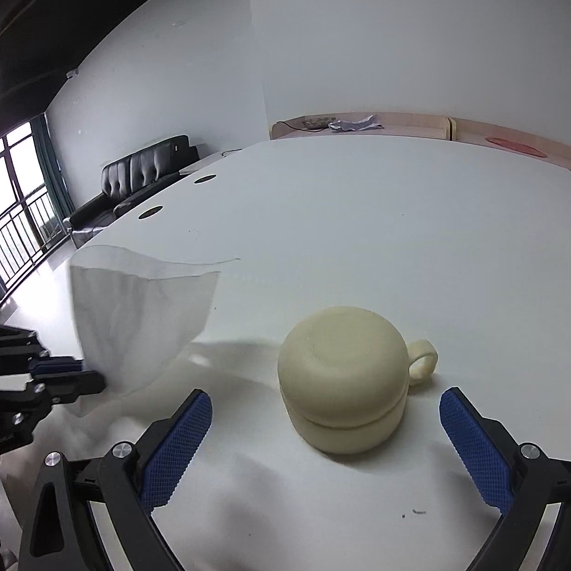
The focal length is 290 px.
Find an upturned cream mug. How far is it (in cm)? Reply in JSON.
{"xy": [344, 377], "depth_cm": 11.8}
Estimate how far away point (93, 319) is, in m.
0.121
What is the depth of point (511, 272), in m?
0.246
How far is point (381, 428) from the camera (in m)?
0.127
